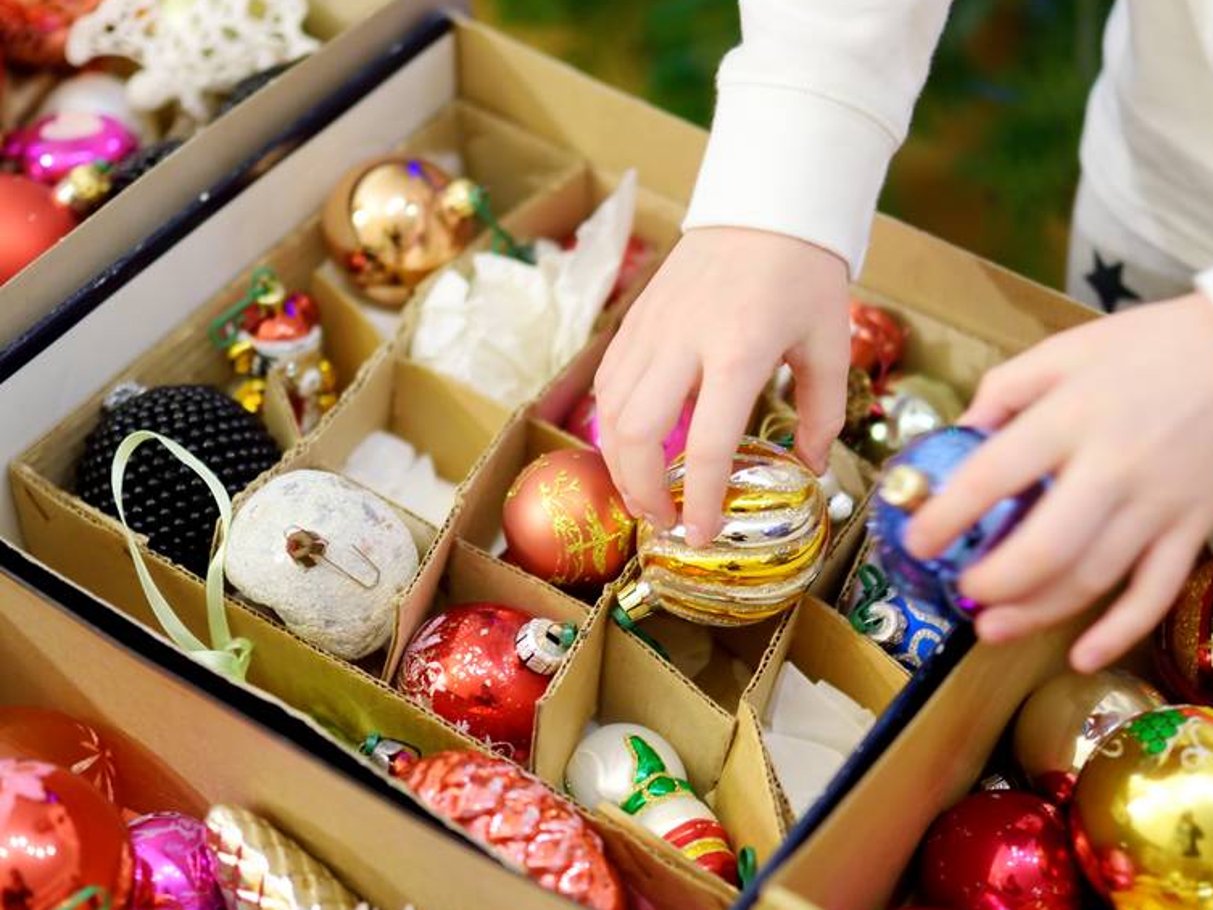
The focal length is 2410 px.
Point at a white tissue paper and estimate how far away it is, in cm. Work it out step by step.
Location: (524, 308)
Endpoints: (432, 369), (632, 229)
Size in pixels = sqrt((632 - 432)**2 + (369 - 229)**2) = 244 px
Actual size ~ 9.1 cm
Depth = focal length * actual size / size in pixels = 2410 * 9.1 / 244 = 89.9 cm
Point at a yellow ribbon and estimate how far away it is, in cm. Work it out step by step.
Location: (163, 614)
Endpoints: (147, 432), (234, 680)
Size in pixels = sqrt((234 - 147)**2 + (680 - 432)**2) = 263 px
Actual size ~ 8.4 cm
Depth = focal length * actual size / size in pixels = 2410 * 8.4 / 263 = 77.0 cm
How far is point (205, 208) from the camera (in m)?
0.888
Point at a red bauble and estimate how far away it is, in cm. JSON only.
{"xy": [4, 868], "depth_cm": 66.6}
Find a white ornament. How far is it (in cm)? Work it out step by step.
Location: (197, 36)
Endpoints: (70, 57), (306, 16)
Size in pixels = sqrt((306 - 70)**2 + (57 - 16)**2) = 240 px
Actual size ~ 9.8 cm
Depth = focal length * actual size / size in pixels = 2410 * 9.8 / 240 = 98.4 cm
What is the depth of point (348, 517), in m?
0.792
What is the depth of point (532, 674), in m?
0.768
